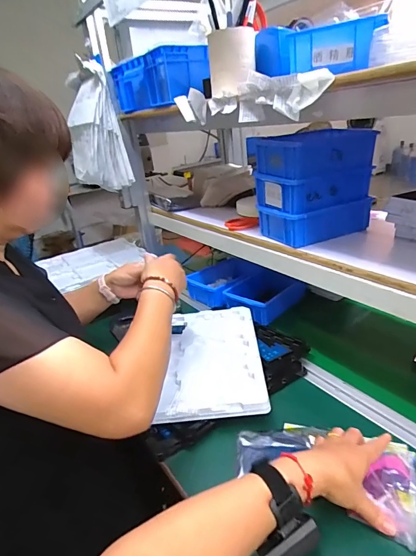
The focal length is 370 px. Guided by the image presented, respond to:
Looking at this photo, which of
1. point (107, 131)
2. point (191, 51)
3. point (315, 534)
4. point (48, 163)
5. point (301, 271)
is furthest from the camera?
point (107, 131)

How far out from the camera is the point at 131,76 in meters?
0.838

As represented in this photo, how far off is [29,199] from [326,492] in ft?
1.768

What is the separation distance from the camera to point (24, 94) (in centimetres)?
48.7

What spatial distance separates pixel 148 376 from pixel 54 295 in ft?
1.020

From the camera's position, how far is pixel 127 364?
1.579ft

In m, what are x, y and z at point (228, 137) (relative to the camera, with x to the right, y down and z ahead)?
(0.065, -0.447, 1.179)

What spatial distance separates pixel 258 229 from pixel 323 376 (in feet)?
1.029

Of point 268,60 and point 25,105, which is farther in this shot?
point 268,60

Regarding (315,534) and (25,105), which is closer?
(315,534)

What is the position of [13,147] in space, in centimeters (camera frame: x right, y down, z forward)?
(-25.7, -17.2, 48.7)

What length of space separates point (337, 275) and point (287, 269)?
3.80 inches

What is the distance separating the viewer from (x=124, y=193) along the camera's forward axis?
3.392ft

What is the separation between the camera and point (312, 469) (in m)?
0.406

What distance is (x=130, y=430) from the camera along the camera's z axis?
0.461 m

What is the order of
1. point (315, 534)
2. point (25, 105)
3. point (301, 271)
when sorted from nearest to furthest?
point (315, 534), point (25, 105), point (301, 271)

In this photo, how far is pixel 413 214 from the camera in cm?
60.1

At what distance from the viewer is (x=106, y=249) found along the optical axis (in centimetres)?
113.9

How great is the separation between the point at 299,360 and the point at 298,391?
75mm

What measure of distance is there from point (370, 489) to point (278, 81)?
1.800 ft

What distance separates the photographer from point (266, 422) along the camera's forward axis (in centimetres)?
59.1

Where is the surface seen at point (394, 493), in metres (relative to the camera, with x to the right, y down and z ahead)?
(0.229, 0.265, 0.456)

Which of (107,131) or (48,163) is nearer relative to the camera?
(48,163)
